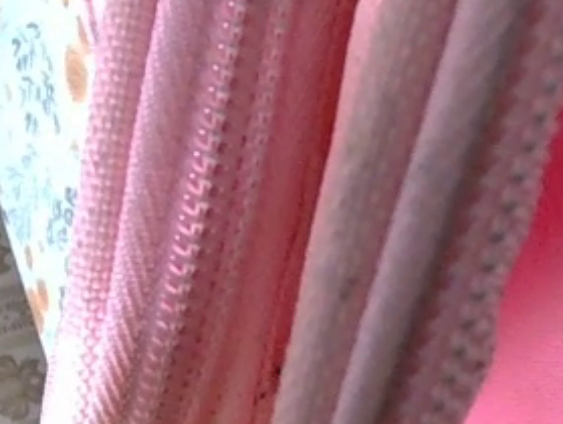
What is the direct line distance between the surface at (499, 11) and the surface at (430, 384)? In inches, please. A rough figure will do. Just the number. 1
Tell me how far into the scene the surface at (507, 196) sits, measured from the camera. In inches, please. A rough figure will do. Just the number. 2
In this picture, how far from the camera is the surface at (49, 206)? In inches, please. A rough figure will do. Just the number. 25
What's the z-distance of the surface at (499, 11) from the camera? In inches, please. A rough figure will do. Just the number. 2
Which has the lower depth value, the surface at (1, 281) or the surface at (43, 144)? surface at (43, 144)
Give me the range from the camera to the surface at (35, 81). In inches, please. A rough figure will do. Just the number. 24
